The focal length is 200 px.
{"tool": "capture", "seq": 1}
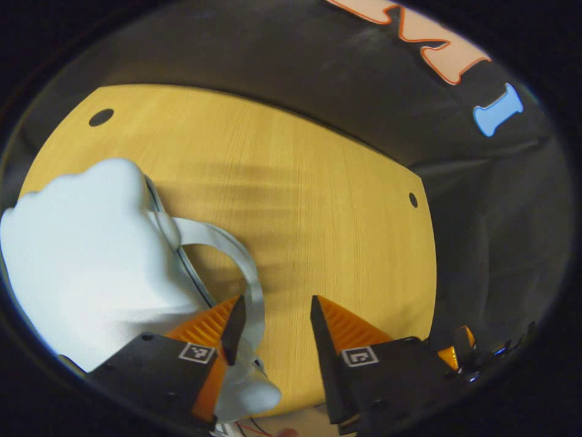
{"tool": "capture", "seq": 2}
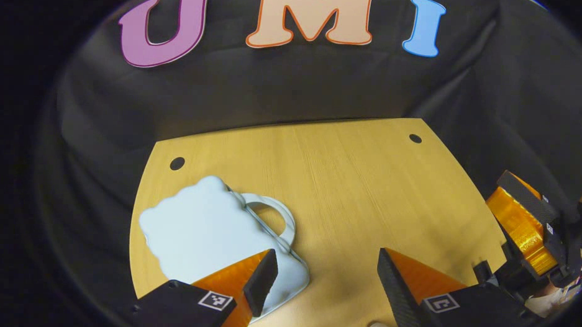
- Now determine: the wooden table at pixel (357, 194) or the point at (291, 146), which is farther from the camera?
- The point at (291, 146), it's more distant.
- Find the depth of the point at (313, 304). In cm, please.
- It's about 29.7 cm away.
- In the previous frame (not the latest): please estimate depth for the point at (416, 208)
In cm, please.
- I'd say 54.6 cm.
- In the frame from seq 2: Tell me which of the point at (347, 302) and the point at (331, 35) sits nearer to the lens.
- Pretty sure it's the point at (347, 302).
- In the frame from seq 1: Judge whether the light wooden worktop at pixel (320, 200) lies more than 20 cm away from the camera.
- yep
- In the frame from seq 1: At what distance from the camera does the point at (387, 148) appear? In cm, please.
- It's roughly 47.7 cm from the lens.
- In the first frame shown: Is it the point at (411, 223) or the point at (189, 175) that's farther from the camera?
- The point at (411, 223) lies farther out.
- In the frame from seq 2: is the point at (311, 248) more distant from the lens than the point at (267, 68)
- nope
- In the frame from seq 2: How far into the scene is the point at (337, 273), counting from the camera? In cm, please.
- 34.4 cm.
